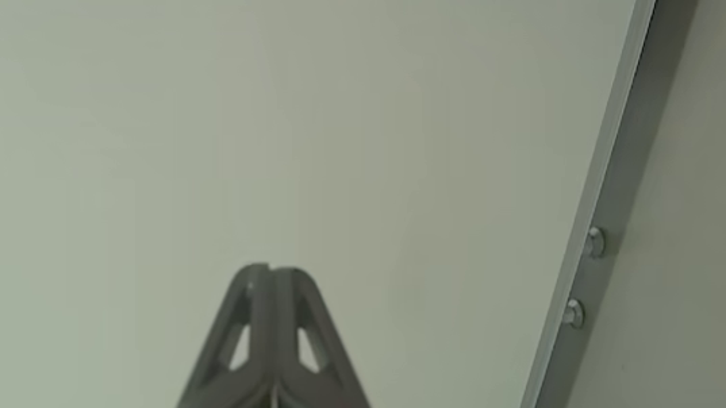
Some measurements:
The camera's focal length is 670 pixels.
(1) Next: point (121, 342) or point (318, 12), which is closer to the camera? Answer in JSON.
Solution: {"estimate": "point (318, 12)"}
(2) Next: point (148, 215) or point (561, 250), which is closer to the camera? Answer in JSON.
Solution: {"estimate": "point (148, 215)"}
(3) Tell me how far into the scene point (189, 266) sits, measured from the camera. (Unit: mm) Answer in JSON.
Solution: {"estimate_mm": 693}
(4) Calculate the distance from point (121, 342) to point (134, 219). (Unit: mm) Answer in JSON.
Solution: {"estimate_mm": 157}
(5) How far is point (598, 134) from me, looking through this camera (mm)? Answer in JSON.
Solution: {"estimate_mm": 729}
